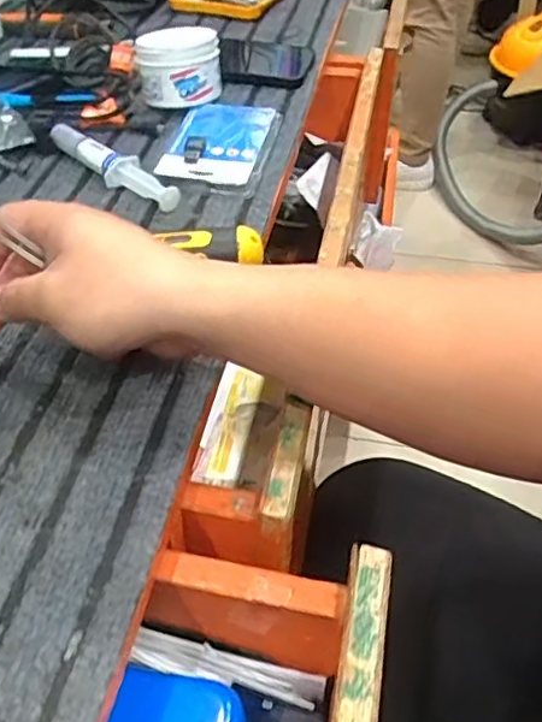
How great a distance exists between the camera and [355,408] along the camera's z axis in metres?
0.362

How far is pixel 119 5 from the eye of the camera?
2.568 feet

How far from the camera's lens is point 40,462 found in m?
0.363

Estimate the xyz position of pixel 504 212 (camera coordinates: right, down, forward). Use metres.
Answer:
(0.695, -0.447, 2.084)

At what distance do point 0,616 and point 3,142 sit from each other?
0.405 metres

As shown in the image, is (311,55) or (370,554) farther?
(311,55)

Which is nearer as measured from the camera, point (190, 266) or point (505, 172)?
point (190, 266)

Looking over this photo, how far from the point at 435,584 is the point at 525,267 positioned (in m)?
1.453

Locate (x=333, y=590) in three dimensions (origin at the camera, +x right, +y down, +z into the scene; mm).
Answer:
(30, 113, 344)

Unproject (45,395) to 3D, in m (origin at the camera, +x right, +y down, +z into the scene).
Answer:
(-0.134, 0.020, 0.398)

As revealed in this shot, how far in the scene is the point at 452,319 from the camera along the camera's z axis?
1.115ft

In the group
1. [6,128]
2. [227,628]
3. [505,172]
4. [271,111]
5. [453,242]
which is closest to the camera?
[227,628]

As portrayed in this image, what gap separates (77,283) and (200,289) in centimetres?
6.1

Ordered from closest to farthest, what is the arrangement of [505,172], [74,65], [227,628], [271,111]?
1. [227,628]
2. [271,111]
3. [74,65]
4. [505,172]

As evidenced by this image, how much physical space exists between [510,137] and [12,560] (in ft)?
7.241

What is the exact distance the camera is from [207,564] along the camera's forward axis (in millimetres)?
353

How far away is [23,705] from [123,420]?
0.499ft

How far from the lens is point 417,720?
45.8cm

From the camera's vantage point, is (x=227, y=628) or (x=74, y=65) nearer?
(x=227, y=628)

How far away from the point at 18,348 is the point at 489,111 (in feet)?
6.496

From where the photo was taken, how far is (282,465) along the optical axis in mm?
369

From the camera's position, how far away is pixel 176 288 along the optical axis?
33.2 centimetres

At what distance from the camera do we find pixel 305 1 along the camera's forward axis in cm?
87.7
